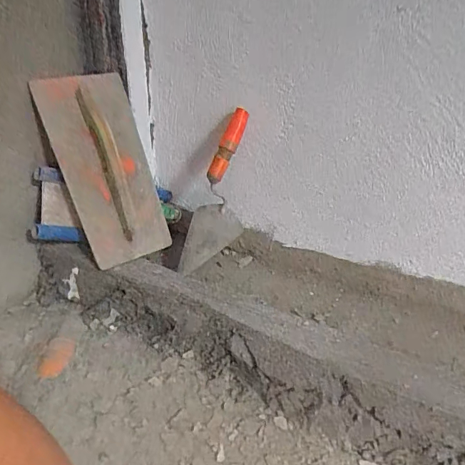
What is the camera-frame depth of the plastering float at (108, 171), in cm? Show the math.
Edge pixels: (70, 75), (137, 258)
True size parallel to the image plane: about 33.5 cm
Size in pixels = sqrt((137 - 70)^2 + (258 - 75)^2) = 195 px
Focal length: about 430 px
Depth = focal length * true size / size in pixels = 430 * 33.5 / 195 = 73.9 cm
